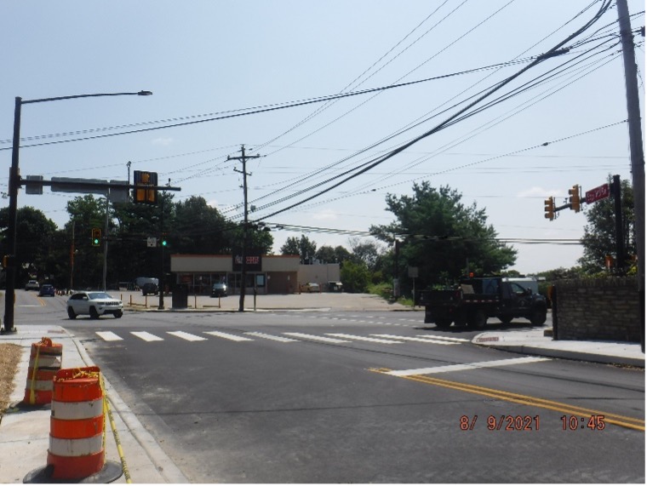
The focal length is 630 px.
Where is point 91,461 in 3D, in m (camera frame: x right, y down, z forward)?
(-2.25, 2.13, 6.16)

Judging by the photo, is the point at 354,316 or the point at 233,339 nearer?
the point at 233,339

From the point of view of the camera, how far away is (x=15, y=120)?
23422mm

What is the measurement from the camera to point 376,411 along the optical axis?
9.05m

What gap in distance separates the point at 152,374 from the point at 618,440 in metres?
9.37

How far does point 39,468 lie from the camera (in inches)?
251

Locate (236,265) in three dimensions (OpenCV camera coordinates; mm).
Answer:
(-9706, 2462, 70562)

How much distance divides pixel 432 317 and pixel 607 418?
714 inches

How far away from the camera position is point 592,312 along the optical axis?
18844 millimetres

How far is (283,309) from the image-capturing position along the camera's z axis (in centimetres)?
5197

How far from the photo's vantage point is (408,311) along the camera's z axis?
46062mm

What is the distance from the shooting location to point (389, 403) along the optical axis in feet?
31.4

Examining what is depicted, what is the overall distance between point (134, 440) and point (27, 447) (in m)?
1.18

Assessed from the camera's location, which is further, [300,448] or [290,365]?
[290,365]

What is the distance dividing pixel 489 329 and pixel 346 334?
21.2ft

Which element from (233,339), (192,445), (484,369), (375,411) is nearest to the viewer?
(192,445)

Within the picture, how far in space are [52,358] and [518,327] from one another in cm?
2117

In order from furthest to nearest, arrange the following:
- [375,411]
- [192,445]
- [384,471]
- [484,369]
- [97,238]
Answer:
[97,238] → [484,369] → [375,411] → [192,445] → [384,471]

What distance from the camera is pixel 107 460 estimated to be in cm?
667

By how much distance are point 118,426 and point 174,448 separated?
4.89 ft

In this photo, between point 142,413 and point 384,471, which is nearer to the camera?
point 384,471

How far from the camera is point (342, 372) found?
1292cm

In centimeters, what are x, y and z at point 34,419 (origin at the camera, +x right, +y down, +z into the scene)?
(-400, 244, 877)
